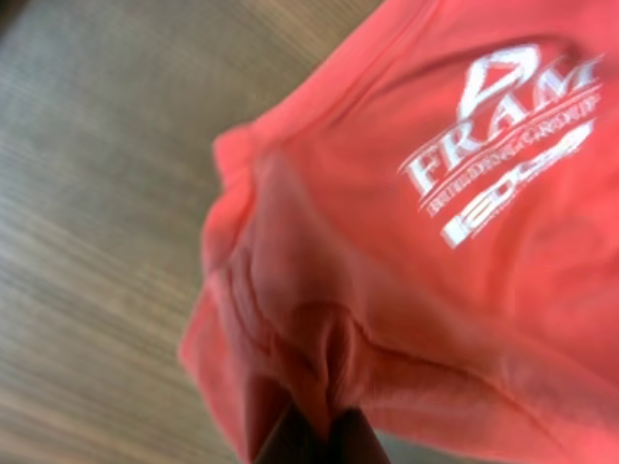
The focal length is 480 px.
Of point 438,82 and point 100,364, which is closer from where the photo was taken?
point 438,82

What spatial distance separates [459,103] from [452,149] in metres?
0.02

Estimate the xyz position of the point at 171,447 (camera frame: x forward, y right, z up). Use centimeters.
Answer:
(25.0, -7.3, -11.4)

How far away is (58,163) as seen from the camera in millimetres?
200

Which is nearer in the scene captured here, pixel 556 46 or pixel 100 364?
pixel 556 46

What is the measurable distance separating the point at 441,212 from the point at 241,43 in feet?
0.37

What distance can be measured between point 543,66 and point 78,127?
0.20m

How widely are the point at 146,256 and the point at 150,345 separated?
46mm

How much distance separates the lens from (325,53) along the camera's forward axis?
21.5 cm

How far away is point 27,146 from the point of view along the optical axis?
0.20m

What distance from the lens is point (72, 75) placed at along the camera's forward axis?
0.19m

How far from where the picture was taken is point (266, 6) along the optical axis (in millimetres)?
203

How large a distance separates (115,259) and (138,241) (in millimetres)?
13

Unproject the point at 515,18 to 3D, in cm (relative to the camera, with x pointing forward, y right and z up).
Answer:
(19.8, 8.6, 9.0)

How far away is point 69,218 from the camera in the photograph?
0.21 metres

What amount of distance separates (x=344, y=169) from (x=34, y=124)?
0.411ft

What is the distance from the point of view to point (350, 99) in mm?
204

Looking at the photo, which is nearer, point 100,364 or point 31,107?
point 31,107

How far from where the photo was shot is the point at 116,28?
0.19 m

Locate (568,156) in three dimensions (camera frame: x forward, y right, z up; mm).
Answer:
(211, 117, 34)

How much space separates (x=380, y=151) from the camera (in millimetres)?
201
